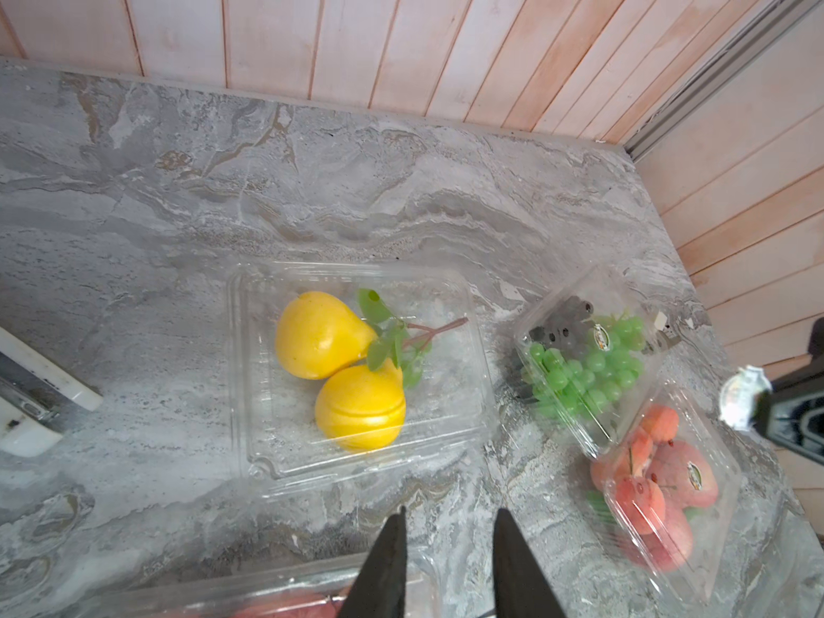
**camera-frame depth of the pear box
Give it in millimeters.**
235 millimeters

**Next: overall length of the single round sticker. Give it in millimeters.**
25 millimeters

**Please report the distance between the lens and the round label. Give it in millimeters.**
326 millimeters

